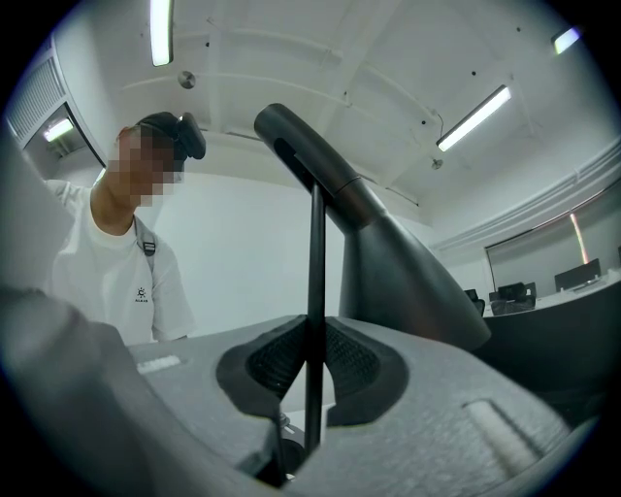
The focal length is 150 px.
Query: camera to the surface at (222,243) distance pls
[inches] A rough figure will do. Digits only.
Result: 48
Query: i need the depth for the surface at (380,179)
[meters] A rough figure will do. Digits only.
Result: 2.59
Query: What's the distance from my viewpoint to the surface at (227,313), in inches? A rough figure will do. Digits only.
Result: 41
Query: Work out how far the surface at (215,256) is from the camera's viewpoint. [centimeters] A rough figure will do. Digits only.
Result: 115
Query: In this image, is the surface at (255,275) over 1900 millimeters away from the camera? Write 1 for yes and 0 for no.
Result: 0
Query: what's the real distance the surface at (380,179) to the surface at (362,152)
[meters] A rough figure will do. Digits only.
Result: 0.66
